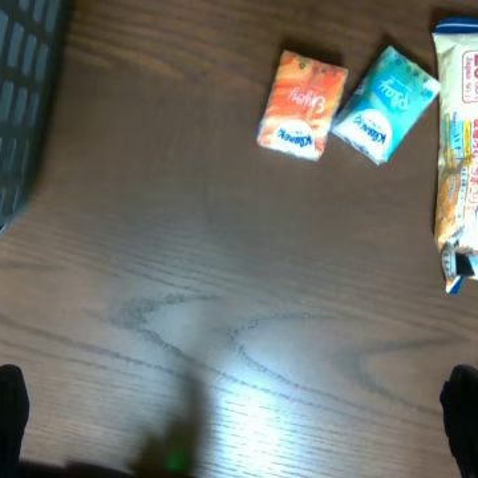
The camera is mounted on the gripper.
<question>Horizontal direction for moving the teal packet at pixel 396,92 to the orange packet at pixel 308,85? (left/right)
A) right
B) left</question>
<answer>B</answer>
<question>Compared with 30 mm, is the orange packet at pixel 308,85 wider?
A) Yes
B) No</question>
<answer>A</answer>
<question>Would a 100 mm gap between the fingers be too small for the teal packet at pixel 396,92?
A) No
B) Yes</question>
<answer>A</answer>
